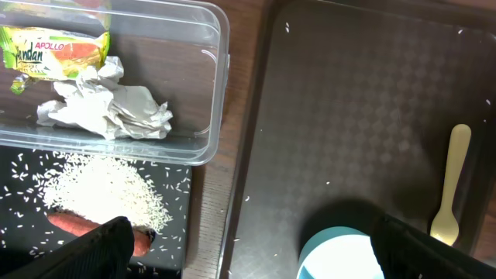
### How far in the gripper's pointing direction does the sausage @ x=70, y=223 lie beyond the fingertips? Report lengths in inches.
~6 inches

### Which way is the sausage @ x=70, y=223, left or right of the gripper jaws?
Left

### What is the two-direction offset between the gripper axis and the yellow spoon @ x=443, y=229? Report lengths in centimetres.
24 centimetres right and 16 centimetres down

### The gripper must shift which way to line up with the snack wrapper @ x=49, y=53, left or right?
Left

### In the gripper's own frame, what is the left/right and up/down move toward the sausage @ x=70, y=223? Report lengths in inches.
9 inches left and 6 inches down

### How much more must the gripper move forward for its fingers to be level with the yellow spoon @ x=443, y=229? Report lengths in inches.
~6 inches

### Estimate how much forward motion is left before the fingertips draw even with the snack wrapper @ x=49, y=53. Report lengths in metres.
~0.22 metres

